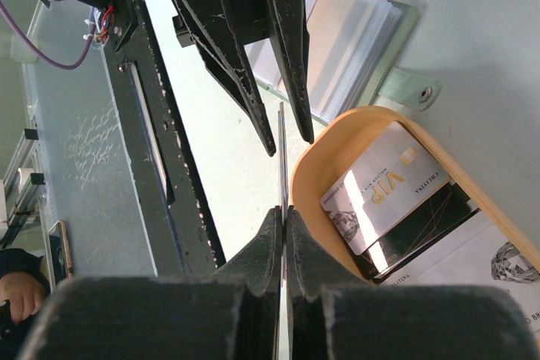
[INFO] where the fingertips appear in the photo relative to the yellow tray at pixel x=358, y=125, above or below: below
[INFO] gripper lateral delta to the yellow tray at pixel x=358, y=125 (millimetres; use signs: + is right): 52
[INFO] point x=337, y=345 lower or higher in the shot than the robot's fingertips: lower
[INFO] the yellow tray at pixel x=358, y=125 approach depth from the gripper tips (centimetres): 9.2
